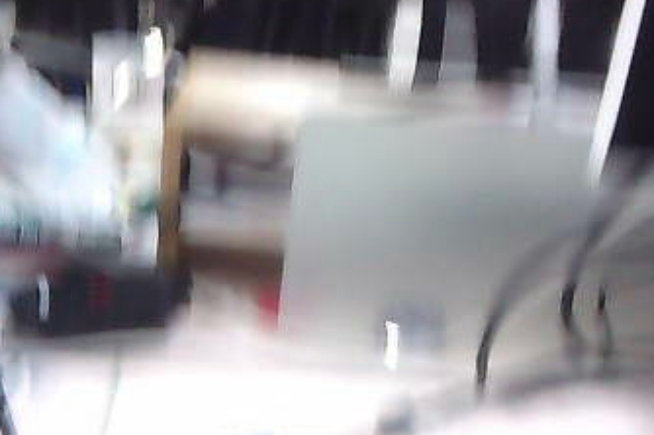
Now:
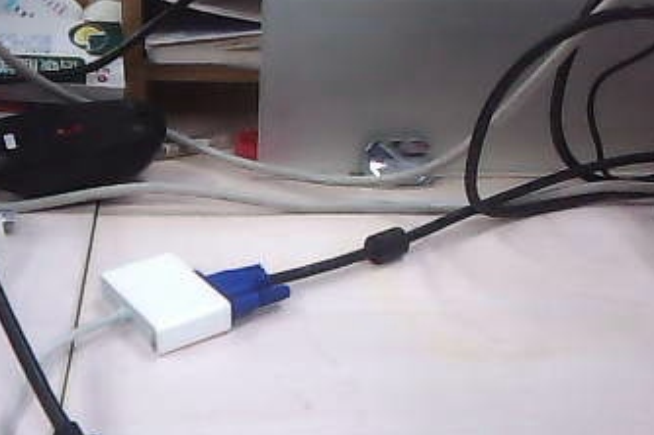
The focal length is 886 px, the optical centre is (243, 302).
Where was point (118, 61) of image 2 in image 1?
[152, 220]
